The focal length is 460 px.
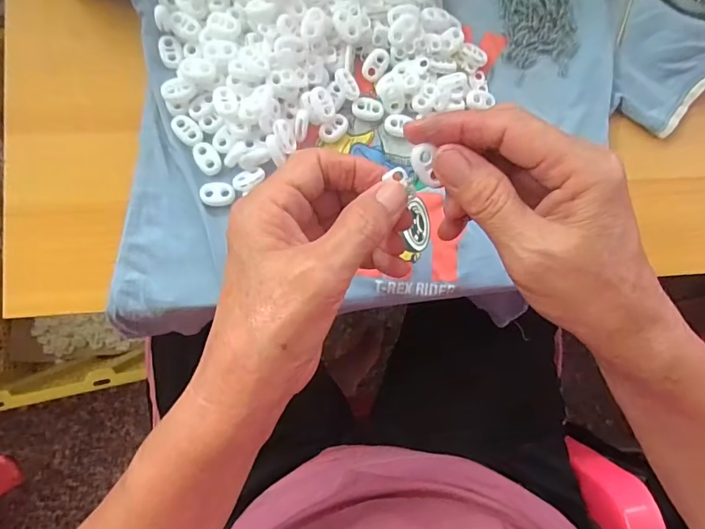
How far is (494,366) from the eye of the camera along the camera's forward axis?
1.495 ft

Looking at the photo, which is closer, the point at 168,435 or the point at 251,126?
the point at 168,435

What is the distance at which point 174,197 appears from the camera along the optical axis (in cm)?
30.4

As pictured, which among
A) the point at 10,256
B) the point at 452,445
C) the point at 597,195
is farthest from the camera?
the point at 452,445

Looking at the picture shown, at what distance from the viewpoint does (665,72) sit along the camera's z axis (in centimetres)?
34.2

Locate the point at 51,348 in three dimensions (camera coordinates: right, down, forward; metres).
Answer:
(-0.503, 0.140, 0.762)

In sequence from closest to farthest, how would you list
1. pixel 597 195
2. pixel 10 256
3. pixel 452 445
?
pixel 597 195 < pixel 10 256 < pixel 452 445

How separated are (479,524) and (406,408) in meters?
0.176

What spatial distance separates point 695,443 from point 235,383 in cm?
23.0

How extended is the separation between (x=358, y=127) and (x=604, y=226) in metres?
0.186

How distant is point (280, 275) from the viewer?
189 millimetres

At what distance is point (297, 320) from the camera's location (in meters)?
0.185

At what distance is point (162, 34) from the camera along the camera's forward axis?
307 mm

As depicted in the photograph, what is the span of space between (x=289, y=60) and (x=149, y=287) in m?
0.175

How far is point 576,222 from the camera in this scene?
0.627 feet

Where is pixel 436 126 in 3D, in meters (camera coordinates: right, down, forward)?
(0.038, -0.063, 0.207)

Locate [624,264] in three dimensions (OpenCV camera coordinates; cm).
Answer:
(11.5, 0.0, 19.1)

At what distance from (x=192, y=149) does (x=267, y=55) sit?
0.259ft

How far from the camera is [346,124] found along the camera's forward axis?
318 mm

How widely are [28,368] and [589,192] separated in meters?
0.906

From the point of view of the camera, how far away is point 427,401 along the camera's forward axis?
0.466 meters

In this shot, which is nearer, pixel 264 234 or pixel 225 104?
pixel 264 234

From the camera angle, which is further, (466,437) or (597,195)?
(466,437)
